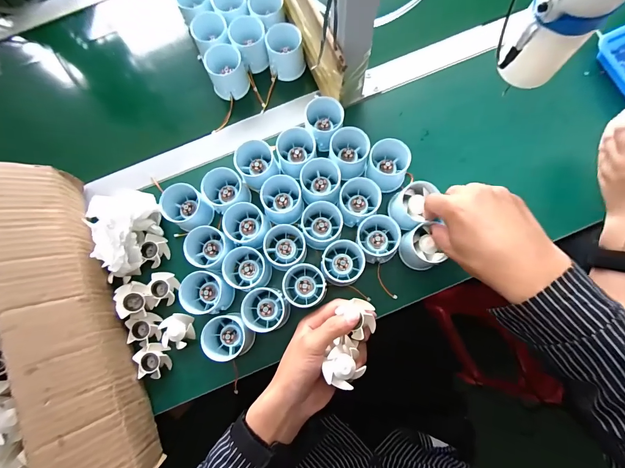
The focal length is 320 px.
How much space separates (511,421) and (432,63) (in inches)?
29.90

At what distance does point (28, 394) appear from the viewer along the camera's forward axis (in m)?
0.304

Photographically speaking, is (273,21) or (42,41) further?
(42,41)

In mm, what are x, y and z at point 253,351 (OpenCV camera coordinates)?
(-78, 155, 415)

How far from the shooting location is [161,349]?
0.411 m

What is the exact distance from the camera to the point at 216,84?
1.545 feet

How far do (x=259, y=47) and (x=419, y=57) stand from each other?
239mm

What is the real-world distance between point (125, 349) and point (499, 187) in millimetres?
465

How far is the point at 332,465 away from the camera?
482mm

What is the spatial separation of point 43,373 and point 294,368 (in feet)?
0.827

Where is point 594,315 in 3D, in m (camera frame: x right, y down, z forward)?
(0.224, 0.065, 0.249)

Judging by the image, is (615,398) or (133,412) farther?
(133,412)

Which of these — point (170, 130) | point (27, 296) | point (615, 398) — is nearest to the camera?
point (615, 398)

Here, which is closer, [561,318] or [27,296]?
[561,318]

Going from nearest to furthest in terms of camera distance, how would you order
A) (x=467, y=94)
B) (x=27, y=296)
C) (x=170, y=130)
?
1. (x=27, y=296)
2. (x=467, y=94)
3. (x=170, y=130)

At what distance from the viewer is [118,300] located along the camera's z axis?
400mm

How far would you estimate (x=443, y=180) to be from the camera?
475 mm

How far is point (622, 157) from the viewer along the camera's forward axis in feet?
1.200

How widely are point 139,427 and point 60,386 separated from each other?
10.0cm

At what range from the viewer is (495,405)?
727 millimetres

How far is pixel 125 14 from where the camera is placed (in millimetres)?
891

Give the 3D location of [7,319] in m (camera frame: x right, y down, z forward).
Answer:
(-0.304, 0.086, 0.317)

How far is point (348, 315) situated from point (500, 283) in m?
0.147
